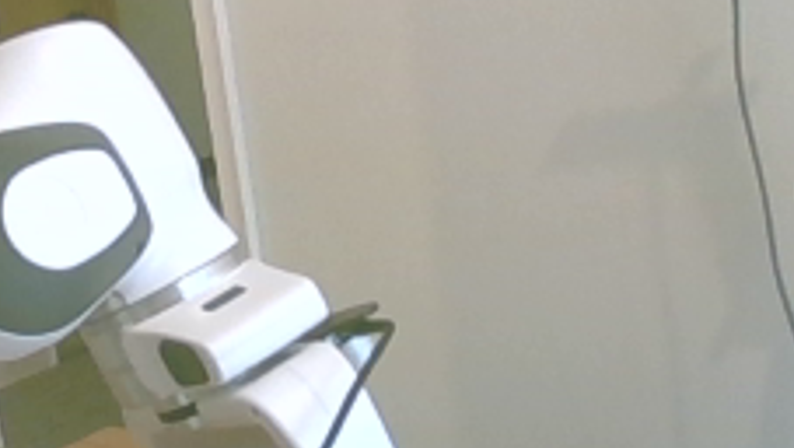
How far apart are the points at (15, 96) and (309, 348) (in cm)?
16.6
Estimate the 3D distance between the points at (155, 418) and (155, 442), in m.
0.03
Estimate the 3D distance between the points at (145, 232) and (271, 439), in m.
0.11
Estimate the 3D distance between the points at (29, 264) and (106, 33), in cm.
14.4
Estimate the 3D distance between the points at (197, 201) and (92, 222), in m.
0.08
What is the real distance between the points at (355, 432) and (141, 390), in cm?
10.8
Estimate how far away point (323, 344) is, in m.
0.60
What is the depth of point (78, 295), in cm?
56.2
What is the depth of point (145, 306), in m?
0.62
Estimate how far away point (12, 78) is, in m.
0.60
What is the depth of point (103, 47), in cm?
62.7
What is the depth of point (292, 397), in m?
0.58
